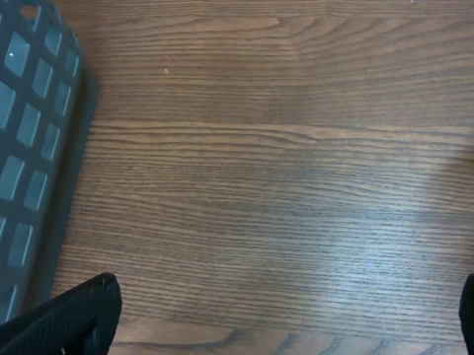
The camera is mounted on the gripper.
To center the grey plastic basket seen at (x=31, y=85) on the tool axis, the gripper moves 16.2 cm left and 3.7 cm up.
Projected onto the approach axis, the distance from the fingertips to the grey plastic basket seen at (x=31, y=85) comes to 13.7 cm.
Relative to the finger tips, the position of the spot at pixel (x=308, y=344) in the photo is lower.
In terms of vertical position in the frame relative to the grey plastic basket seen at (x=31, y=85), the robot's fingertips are further down.
